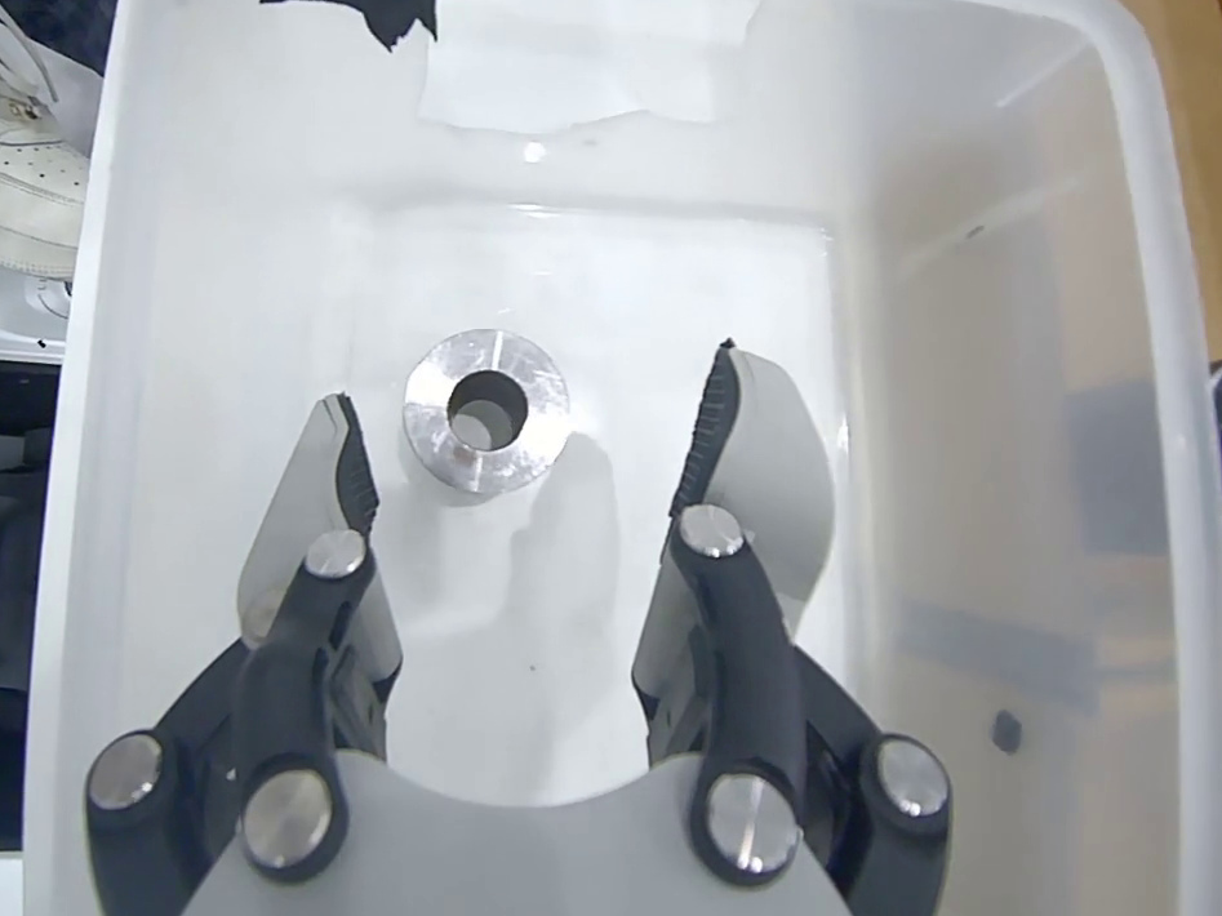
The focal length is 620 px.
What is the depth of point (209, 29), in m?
0.117
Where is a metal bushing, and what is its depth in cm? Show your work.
Location: (484, 413)
Endpoints: (481, 329), (491, 494)
Span in the image = √((491 − 481)² + (494 − 329)²) = 165 px
Actual span ≈ 3.8 cm
Depth = focal length × actual span / span in the image = 620 × 3.8 / 165 = 14.3 cm
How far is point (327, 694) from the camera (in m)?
0.070
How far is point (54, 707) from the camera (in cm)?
8.5
